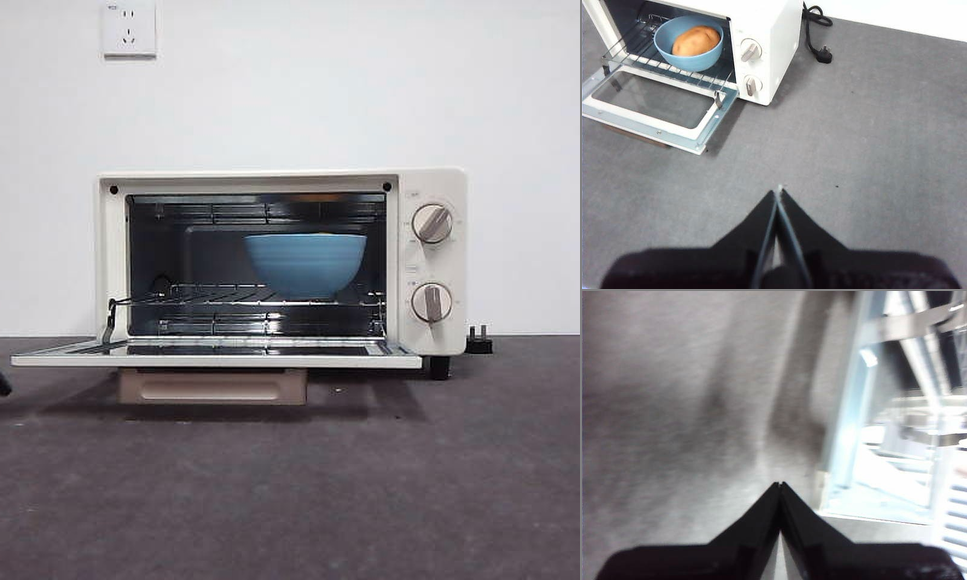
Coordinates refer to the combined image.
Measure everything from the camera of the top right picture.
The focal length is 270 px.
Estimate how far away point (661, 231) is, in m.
0.42
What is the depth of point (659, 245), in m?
0.41
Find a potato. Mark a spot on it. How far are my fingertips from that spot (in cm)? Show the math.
Where the fingertips would meet: at (779, 195), depth: about 13.4 cm
Potato: at (695, 40), depth: about 47.2 cm
Ahead = object depth - fingertip depth = 47.2 - 13.4 = 33.8 cm
Right of the fingertips: about -14.4 cm
Down from the fingertips: about -20.4 cm
Total distance = sqrt(ahead^2 + right^2 + down^2) = sqrt(33.8^2 + (-14.4)^2 + (-20.4)^2) = 42.0 cm
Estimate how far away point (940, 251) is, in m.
0.43
